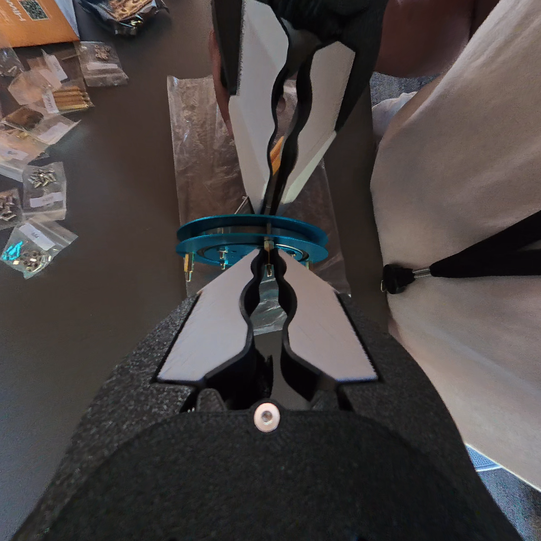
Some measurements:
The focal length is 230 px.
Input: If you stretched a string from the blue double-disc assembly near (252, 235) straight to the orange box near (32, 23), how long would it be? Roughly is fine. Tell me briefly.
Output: About 35 cm, straight-line.
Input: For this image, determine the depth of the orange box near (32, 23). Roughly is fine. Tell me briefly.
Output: About 24 cm.
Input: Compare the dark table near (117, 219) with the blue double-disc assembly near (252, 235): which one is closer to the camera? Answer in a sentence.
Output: I'd say the blue double-disc assembly.
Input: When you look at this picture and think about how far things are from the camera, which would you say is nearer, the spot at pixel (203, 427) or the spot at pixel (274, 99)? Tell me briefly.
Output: the spot at pixel (203, 427)
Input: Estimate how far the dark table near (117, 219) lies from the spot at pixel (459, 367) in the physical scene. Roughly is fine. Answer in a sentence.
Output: It's about 34 cm.
